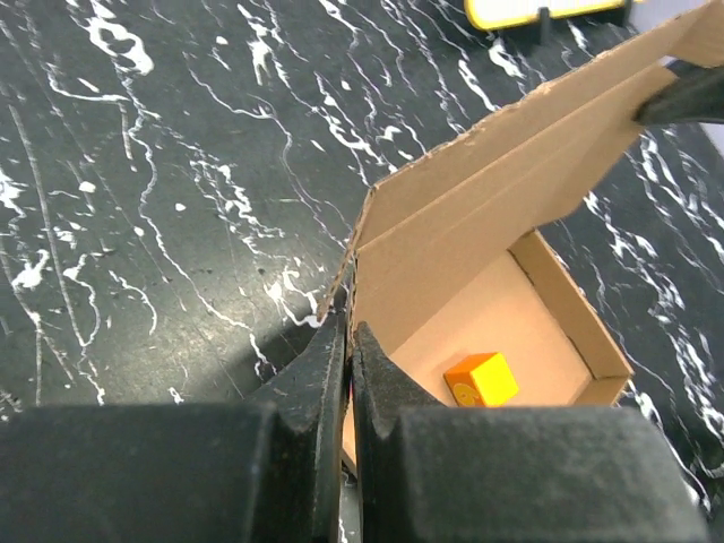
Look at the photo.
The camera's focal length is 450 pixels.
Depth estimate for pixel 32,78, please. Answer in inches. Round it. 10 inches, roughly.
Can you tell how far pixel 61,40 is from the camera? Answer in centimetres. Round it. The depth is 26 centimetres.
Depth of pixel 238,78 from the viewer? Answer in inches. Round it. 12 inches, roughly.
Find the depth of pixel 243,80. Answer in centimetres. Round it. Roughly 30 centimetres from the viewpoint.
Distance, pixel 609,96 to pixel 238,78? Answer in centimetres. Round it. I'd say 22 centimetres.
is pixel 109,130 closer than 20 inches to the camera yes
